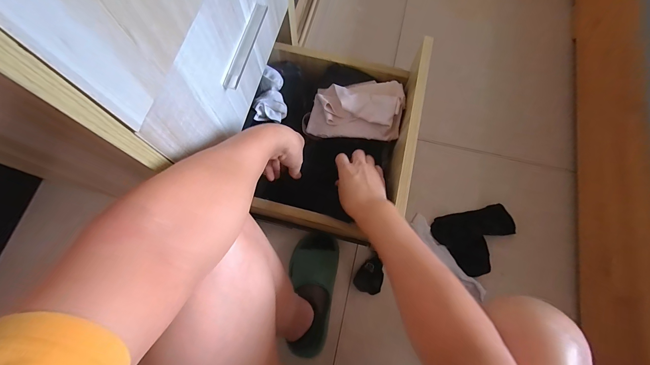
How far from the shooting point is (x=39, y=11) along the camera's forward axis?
0.146 metres

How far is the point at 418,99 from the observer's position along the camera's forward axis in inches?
18.70

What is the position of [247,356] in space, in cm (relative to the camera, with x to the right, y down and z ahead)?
(-8.1, 18.3, 30.5)

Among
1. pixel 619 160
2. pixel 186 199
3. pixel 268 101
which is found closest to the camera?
pixel 186 199

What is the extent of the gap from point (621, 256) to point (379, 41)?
30.58 inches

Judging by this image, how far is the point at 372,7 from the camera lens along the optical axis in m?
0.906

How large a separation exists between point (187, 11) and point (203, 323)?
0.284 meters

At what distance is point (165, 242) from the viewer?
0.684 ft

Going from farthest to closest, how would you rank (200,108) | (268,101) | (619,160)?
(619,160)
(268,101)
(200,108)

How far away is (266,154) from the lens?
338 mm

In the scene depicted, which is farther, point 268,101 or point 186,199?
point 268,101

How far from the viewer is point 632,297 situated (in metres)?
0.542

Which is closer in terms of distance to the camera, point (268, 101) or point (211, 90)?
point (211, 90)

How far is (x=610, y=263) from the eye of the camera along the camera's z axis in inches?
24.04

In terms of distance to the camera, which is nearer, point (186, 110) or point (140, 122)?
point (140, 122)

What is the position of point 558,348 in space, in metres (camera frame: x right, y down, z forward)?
(0.224, 0.160, 0.279)

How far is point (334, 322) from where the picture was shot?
0.654 meters

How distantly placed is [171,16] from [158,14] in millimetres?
15

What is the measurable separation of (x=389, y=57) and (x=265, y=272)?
754 millimetres

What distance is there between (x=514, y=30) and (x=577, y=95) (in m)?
0.281

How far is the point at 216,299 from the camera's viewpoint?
0.278m

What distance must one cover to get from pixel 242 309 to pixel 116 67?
0.775ft

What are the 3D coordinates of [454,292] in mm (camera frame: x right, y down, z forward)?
(128, 109, 287)
